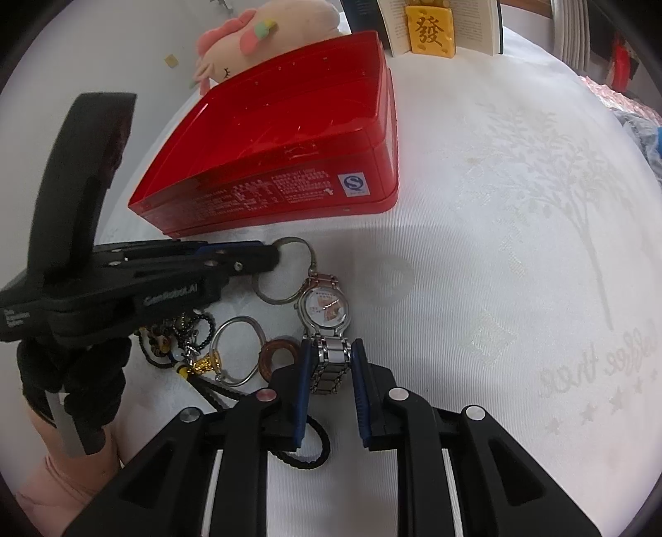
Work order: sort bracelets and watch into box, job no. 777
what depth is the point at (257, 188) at Roughly 6.0 inches.
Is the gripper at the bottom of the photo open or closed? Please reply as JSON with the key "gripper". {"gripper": "open"}
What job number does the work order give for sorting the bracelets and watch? Job no. 777
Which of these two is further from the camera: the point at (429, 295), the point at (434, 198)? I'd go with the point at (434, 198).
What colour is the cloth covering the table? The cloth covering the table is white.
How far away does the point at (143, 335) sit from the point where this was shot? Looks like 8.0 inches.
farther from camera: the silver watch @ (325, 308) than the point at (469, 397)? yes
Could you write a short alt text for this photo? Black robotic grippers reach towards a wristwatch and a pile of bracelets beside an open plastic box on a tablecloth.
